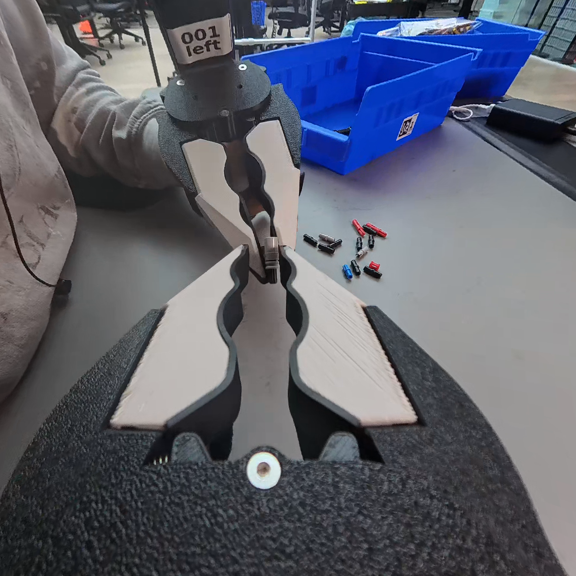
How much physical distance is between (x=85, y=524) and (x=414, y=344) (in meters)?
0.080

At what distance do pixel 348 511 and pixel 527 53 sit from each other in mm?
823

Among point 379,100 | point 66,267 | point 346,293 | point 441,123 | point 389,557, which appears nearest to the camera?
point 389,557

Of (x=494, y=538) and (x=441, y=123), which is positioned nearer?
(x=494, y=538)

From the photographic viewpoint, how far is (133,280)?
0.830ft

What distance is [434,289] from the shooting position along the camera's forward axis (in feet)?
0.859

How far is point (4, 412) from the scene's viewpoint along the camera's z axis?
6.88 inches

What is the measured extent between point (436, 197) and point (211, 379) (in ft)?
1.214

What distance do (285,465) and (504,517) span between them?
0.037m

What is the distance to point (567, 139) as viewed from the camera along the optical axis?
48.6 cm

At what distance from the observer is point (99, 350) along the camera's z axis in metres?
0.206

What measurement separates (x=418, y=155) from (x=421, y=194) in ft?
0.358

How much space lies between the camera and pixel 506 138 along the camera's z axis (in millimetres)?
484

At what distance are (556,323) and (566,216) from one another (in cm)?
17.2

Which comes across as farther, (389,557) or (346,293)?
(346,293)

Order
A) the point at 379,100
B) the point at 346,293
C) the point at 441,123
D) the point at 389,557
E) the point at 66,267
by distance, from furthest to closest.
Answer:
the point at 441,123, the point at 379,100, the point at 66,267, the point at 346,293, the point at 389,557

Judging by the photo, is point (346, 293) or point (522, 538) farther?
point (346, 293)

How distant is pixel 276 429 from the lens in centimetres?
18.0

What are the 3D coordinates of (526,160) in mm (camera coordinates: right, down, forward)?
(328, -180, 434)

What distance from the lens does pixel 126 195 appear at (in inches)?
12.58

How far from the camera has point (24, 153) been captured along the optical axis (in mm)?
209

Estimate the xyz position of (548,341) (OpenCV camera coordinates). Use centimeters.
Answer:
(18.8, 3.8, 23.3)

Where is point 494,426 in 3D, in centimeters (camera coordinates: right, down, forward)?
(12.1, 8.2, 19.0)
